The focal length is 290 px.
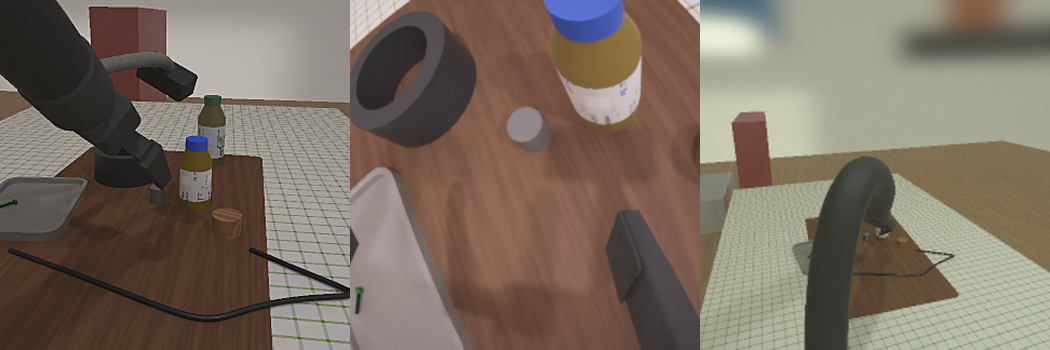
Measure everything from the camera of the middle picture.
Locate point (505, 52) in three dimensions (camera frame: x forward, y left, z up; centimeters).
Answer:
(22.0, 1.5, 9.8)

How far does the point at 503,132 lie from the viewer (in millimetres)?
205

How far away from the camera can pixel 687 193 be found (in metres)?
0.155

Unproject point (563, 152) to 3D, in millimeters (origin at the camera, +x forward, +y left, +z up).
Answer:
(187, -25, 15)

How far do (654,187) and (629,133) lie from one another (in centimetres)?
3.7

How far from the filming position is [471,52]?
0.233 metres

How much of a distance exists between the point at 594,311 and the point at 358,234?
8.15 inches

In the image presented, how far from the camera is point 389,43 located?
217 millimetres

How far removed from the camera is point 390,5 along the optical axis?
305mm

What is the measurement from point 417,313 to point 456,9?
0.914ft

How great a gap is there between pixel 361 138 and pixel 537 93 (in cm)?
18.3

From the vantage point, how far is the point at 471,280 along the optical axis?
0.189m

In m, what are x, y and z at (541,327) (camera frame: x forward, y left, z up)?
(0.166, -0.011, -0.096)

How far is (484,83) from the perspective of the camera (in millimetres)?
220

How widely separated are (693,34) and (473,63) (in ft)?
0.568

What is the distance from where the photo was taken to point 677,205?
0.156m

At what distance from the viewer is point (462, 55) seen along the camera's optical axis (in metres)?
0.204
